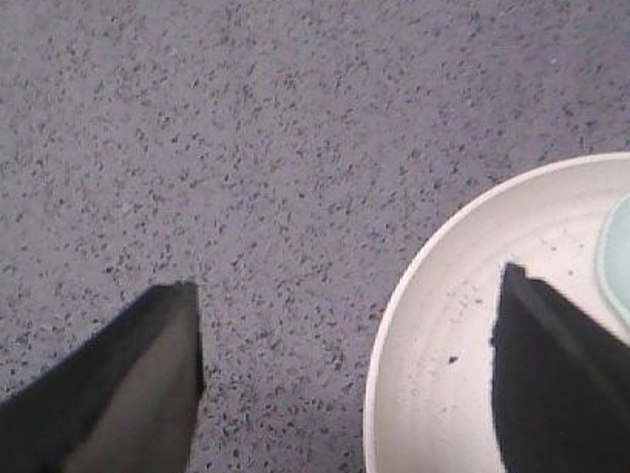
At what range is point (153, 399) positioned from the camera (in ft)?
0.321

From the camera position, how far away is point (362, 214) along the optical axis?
0.998ft

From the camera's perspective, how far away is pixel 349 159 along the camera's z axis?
0.317m

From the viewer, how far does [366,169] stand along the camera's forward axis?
1.032 feet

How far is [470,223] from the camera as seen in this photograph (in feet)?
0.891

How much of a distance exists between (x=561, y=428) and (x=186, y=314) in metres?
0.053

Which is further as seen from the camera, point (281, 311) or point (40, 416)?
point (281, 311)

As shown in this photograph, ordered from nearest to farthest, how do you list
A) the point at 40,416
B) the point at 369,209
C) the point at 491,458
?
the point at 40,416 < the point at 491,458 < the point at 369,209

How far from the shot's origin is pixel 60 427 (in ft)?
0.258

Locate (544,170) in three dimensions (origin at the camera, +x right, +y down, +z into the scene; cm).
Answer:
(8.4, -2.4, 27.4)

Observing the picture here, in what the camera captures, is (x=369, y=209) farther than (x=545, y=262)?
Yes

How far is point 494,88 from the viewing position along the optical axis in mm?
330

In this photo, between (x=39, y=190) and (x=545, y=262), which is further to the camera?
(x=39, y=190)

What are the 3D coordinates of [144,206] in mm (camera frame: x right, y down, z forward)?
(-70, -13, 315)

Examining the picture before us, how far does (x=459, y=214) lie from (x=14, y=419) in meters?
0.206

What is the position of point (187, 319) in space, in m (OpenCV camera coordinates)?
(-0.018, 0.012, 0.112)

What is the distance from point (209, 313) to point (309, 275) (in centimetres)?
4.0

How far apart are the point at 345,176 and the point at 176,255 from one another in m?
0.075

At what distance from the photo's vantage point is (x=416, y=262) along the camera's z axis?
0.855ft

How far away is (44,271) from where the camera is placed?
0.996 feet

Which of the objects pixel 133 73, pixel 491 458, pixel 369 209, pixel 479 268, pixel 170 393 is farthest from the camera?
pixel 133 73

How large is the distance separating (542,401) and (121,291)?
0.220 meters

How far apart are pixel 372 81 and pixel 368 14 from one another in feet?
0.142
